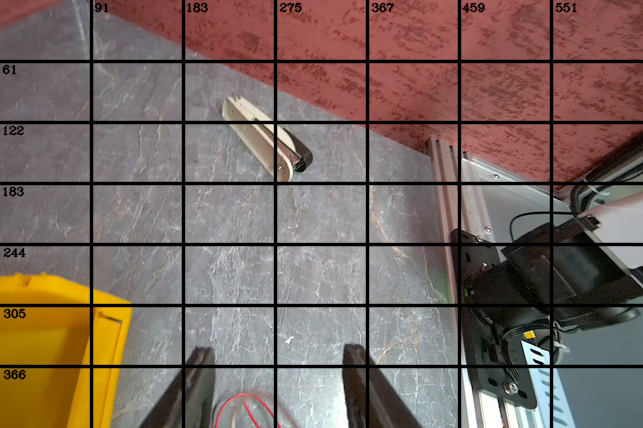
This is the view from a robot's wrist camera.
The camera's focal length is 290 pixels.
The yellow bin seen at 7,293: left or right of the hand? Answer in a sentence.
Compared with the jaws, the yellow bin seen at 7,293 is off to the left.

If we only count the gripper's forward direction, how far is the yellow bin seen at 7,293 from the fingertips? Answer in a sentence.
Along where the gripper points, the separation between its tips and the yellow bin seen at 7,293 is 0.070 m.

